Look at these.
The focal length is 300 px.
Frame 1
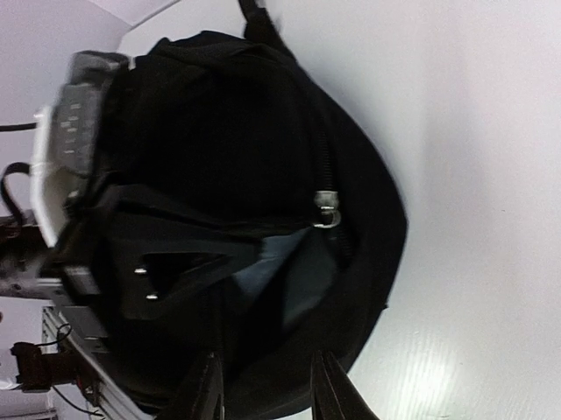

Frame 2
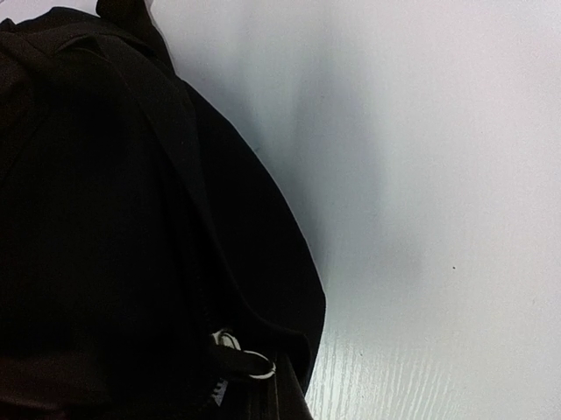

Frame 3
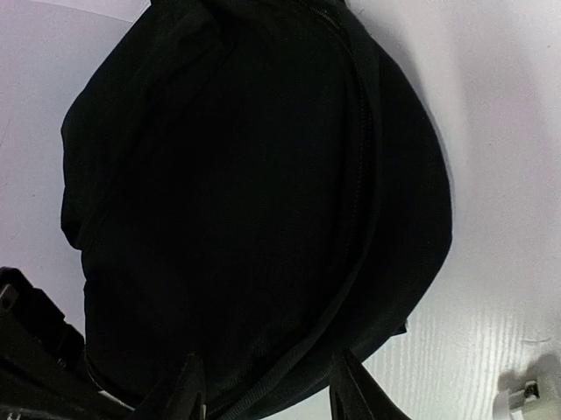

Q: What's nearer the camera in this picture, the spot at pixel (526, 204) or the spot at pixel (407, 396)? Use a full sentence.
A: In this photo, of the spot at pixel (526, 204) and the spot at pixel (407, 396), the one closer to the camera is the spot at pixel (526, 204).
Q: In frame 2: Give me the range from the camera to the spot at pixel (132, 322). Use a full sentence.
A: The distance between the lens and the spot at pixel (132, 322) is 13.2 centimetres.
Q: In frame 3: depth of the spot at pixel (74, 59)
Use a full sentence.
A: Relative to the camera, the spot at pixel (74, 59) sits at a depth of 56.2 centimetres.
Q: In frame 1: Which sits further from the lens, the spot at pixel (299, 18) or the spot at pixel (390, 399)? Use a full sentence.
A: Depth comparison of the spot at pixel (390, 399) and the spot at pixel (299, 18): the farther is the spot at pixel (299, 18).
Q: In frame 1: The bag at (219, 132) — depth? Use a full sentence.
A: The bag at (219, 132) lies at roughly 23.6 centimetres from the camera.
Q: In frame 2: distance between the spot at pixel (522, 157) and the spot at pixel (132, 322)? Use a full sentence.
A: The direct distance between the spot at pixel (522, 157) and the spot at pixel (132, 322) works out to 24.6 centimetres.
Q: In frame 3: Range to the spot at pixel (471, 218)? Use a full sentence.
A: Measured from the camera, the spot at pixel (471, 218) is 14.5 centimetres away.
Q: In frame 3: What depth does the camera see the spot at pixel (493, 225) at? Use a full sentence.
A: The spot at pixel (493, 225) appears at a camera distance of 13.5 centimetres.
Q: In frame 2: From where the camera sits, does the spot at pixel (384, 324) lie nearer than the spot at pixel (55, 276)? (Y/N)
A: N
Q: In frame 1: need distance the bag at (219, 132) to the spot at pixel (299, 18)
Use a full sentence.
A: The estimated distance from the spot at pixel (299, 18) to the bag at (219, 132) is 20.0 centimetres.
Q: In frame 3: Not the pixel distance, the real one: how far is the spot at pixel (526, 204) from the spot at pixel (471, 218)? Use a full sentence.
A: The straight-line distance between the spot at pixel (526, 204) and the spot at pixel (471, 218) is 3.4 centimetres.
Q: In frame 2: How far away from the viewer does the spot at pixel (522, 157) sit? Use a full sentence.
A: From the look of it, the spot at pixel (522, 157) is 14.6 centimetres from the camera.
